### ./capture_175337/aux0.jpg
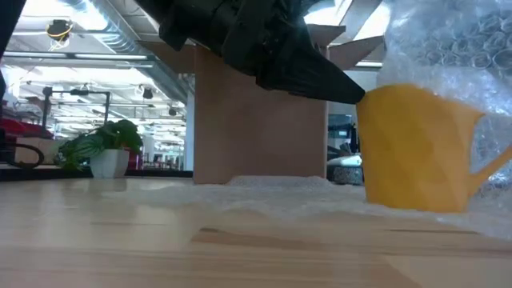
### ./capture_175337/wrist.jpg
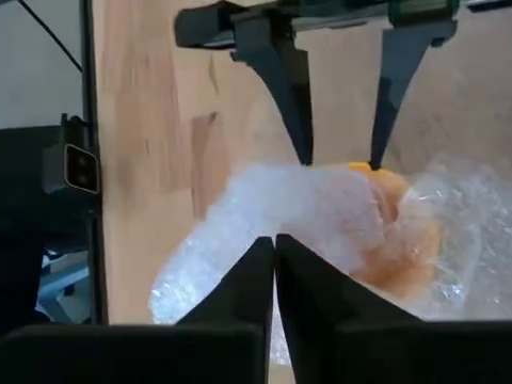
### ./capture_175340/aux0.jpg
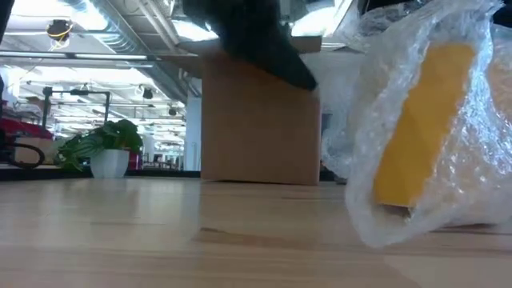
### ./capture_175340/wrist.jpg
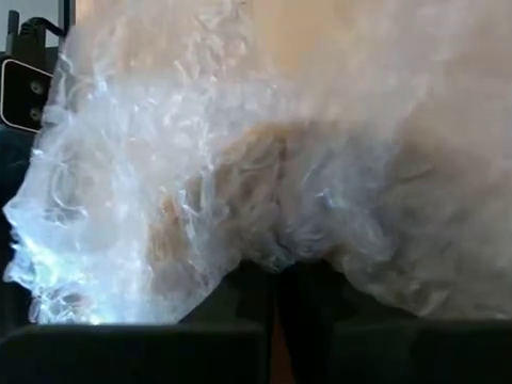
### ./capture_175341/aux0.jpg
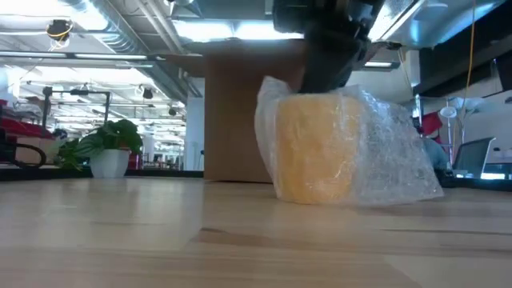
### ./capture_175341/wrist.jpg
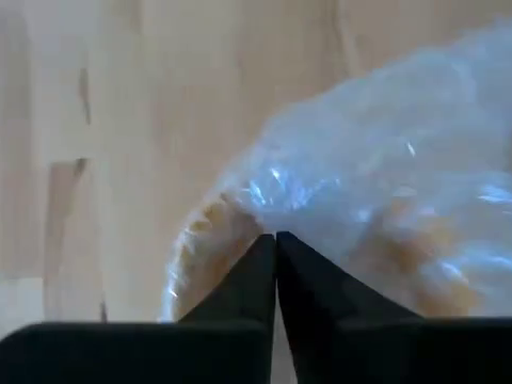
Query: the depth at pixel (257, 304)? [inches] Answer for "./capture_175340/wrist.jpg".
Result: It's about 2.5 inches away.
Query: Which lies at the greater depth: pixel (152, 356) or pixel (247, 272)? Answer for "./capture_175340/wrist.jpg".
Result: Pixel (247, 272) lies farther out.
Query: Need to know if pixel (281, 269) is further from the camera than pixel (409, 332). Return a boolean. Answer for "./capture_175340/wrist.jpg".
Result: true
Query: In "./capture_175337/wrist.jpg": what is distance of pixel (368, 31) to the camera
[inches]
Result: Around 13.1 inches.
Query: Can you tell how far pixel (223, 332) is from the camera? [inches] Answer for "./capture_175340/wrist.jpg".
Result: 1.3 inches from the camera.
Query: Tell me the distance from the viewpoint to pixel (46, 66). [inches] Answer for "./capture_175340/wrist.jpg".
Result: Pixel (46, 66) sits about 8.7 inches away.
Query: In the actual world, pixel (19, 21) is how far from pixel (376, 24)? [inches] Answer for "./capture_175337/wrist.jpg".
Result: 65.8 inches or so.
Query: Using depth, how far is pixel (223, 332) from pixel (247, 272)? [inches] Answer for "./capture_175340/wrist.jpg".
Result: Straight line: 1.6 inches.
